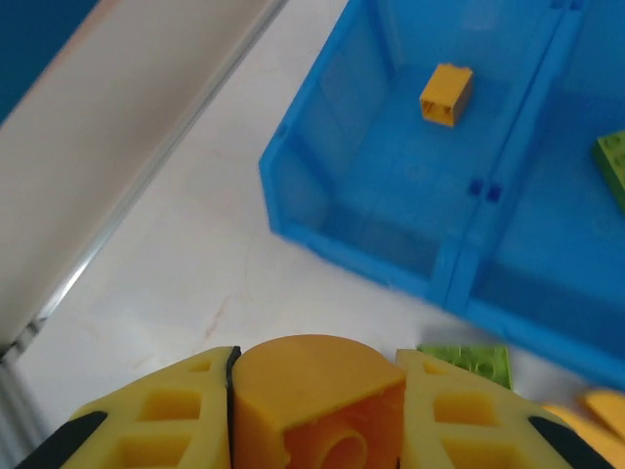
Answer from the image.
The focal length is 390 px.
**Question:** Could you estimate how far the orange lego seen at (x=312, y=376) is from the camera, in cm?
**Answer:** About 7.1 cm.

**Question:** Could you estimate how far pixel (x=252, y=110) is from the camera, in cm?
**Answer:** About 45.8 cm.

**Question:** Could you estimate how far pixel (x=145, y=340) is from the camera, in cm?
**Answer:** About 40.6 cm.

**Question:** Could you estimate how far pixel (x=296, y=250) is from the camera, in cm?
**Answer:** About 37.6 cm.

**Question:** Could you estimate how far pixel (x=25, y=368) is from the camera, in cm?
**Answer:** About 45.6 cm.

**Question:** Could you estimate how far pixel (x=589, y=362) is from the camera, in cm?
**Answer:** About 22.3 cm.

